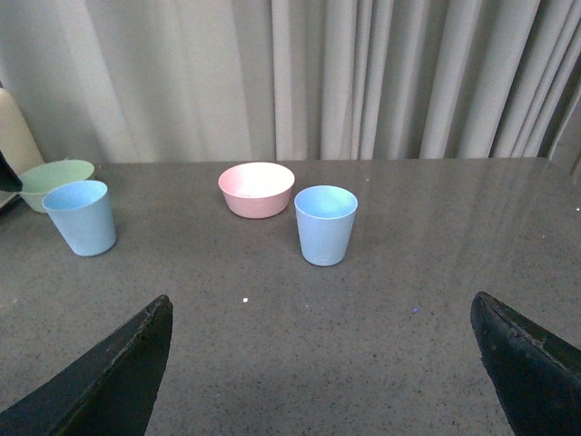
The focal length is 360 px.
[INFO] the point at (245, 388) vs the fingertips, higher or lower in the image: lower
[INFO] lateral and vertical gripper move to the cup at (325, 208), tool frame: right: 0.04 meters and down: 0.16 meters
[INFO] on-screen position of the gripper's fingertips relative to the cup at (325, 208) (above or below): below
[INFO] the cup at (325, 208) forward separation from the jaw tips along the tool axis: 0.35 meters
